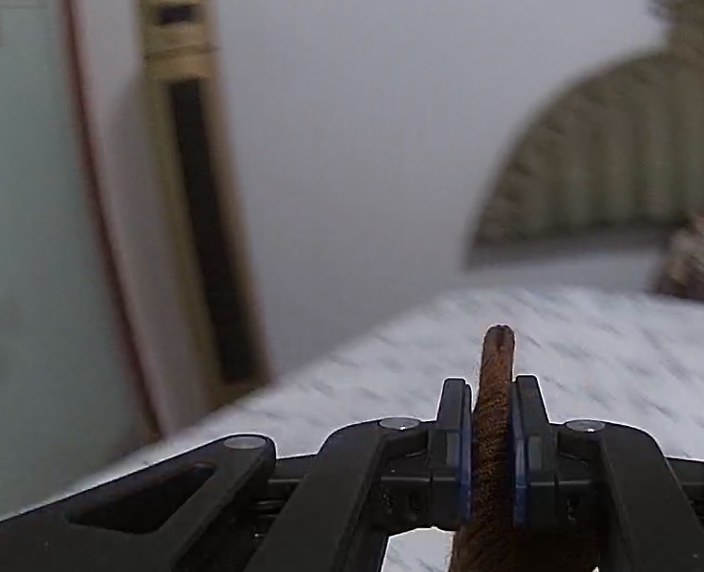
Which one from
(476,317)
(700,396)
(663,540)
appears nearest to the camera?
(663,540)

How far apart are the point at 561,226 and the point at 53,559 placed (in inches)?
51.72

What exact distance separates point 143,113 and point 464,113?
2.094 feet

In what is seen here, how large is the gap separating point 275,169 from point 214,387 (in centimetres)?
43.3

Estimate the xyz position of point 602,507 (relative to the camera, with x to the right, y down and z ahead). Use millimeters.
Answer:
(31, 29, 84)

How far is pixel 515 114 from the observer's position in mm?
1286

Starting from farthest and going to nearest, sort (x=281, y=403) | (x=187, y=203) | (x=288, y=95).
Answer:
(x=288, y=95), (x=187, y=203), (x=281, y=403)

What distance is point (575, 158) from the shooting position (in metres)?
1.26

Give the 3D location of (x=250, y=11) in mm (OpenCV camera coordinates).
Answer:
(-208, -515, 1286)

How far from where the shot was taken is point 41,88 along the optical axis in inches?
47.71

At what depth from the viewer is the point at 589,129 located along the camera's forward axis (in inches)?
48.66

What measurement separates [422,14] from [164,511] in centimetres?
129.3

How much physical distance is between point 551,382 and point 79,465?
3.050ft

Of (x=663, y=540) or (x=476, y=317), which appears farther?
(x=476, y=317)

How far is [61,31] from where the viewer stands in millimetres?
1271

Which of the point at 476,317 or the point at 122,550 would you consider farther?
the point at 476,317

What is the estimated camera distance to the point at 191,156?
1.14 m

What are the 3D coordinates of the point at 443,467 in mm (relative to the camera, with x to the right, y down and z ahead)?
(12, 25, 97)

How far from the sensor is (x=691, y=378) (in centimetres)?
64.3

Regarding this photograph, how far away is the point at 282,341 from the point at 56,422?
0.51 metres

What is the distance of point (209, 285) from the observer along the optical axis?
121.0cm

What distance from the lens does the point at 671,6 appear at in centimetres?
117.6

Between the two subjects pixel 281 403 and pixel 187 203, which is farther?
pixel 187 203
